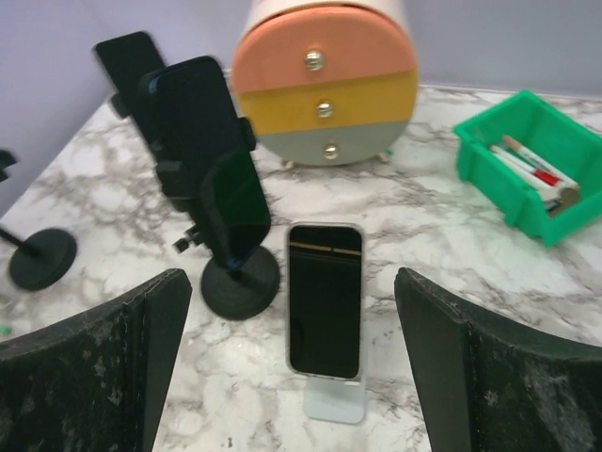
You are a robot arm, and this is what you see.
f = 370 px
- Someone named the side of the black phone at (324, 251) that the dark phone at (128, 56) is on and got it wrong. Which side did they name, right or left?
= right
- Suppose the dark phone at (128, 56) was accidentally set down in the black phone at (324, 251)'s spot. To return it, should it go left or right in this view?
= left
- If objects in the photo were listed from top to bottom, which of the dark phone at (128, 56) or the black phone at (324, 251) would come later?
= the black phone
